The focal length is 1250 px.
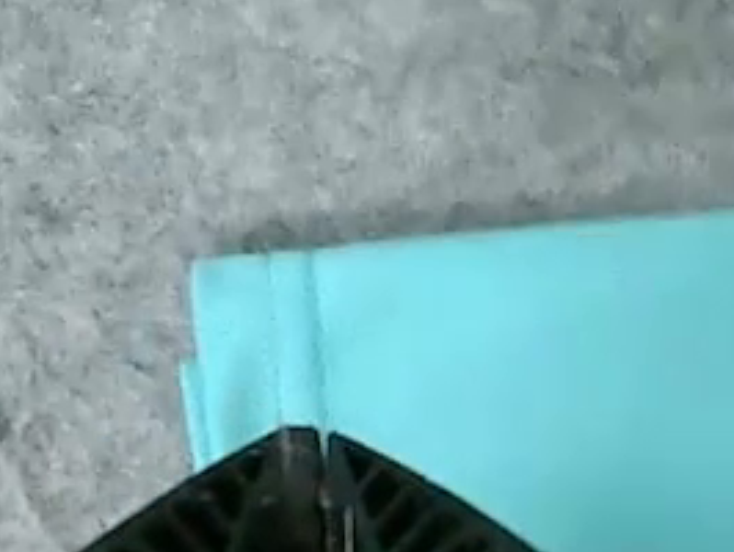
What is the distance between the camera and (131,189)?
7.80 inches

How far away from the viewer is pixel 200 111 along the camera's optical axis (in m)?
0.20

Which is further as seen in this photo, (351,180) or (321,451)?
(351,180)

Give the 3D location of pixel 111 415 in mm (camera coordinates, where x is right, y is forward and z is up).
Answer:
(-42, 205, -23)

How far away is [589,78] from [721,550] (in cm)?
7.8

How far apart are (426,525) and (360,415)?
81 millimetres

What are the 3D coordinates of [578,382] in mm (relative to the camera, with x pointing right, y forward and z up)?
(33, 195, -16)

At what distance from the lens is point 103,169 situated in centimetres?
19.8

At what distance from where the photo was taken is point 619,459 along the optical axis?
0.20 metres

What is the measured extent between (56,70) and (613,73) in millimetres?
87

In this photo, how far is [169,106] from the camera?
19.6 cm

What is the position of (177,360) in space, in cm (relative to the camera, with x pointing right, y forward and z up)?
(-3.1, 20.3, -1.4)

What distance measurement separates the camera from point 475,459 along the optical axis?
19.5 centimetres

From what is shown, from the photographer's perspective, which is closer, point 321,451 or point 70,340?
point 321,451

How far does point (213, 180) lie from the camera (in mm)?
198

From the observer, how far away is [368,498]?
0.397ft

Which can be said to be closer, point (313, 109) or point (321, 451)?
point (321, 451)

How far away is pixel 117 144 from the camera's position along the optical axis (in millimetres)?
197

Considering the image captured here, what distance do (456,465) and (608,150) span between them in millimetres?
55

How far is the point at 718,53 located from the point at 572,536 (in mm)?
79
